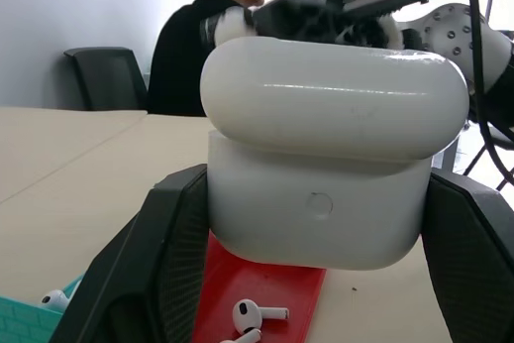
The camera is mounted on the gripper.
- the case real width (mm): 50
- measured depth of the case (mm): 80
